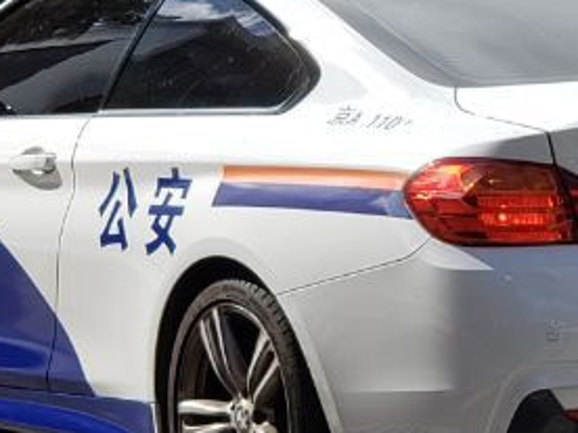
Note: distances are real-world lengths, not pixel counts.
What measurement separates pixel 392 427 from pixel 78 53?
1.81m

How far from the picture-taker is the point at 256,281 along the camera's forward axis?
21.1 feet

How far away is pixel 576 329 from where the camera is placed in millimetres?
5862

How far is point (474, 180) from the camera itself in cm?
595

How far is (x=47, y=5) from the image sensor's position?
7.68 m

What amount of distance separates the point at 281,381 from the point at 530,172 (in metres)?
0.81

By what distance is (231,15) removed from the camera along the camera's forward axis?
274 inches

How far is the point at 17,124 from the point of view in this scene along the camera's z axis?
744 cm

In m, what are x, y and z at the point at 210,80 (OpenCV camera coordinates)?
(-0.19, -0.33, 6.91)

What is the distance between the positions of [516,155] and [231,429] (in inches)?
41.6

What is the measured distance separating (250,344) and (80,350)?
68 cm

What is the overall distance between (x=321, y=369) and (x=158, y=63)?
1.23 m

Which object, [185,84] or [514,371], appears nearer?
[514,371]

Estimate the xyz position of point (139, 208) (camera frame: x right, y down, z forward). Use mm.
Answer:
(-360, -20, 6814)

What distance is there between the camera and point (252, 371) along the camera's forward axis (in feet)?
21.2

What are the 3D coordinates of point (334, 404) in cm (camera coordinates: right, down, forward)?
(10, 41, 617)

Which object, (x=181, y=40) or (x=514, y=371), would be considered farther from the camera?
(x=181, y=40)

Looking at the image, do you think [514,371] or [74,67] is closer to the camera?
[514,371]

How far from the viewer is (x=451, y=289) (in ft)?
19.4

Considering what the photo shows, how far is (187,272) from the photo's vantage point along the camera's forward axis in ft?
21.8

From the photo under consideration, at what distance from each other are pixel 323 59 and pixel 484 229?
2.67 feet
